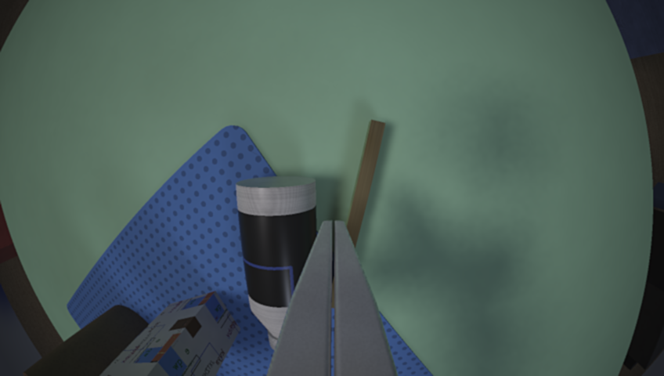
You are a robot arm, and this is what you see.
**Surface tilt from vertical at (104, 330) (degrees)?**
2 deg

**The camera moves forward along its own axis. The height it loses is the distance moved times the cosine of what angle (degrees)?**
10 deg

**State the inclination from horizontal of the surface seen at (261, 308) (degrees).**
24 deg

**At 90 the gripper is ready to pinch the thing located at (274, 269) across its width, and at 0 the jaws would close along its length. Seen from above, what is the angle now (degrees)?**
89 deg

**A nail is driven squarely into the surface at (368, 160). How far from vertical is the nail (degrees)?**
0 deg

